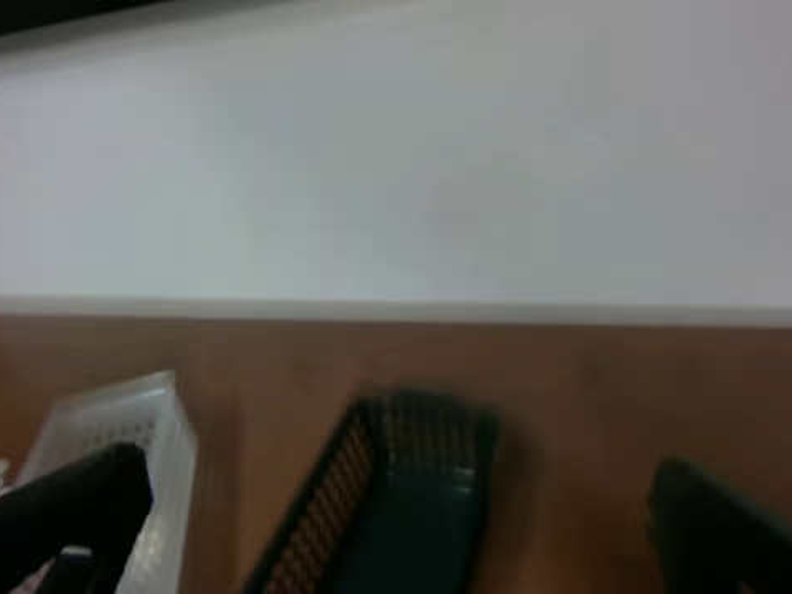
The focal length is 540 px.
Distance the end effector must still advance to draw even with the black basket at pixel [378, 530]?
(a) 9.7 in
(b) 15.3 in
(a) 9.7 in
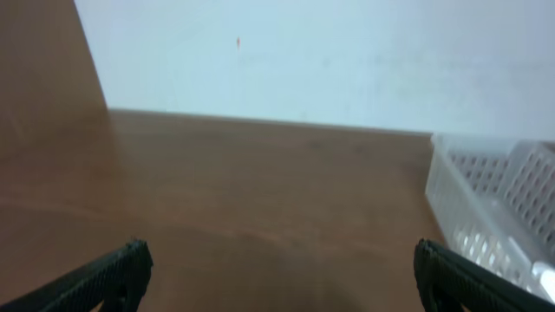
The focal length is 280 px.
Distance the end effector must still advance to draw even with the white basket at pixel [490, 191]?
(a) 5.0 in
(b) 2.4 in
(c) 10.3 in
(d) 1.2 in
(c) 10.3 in
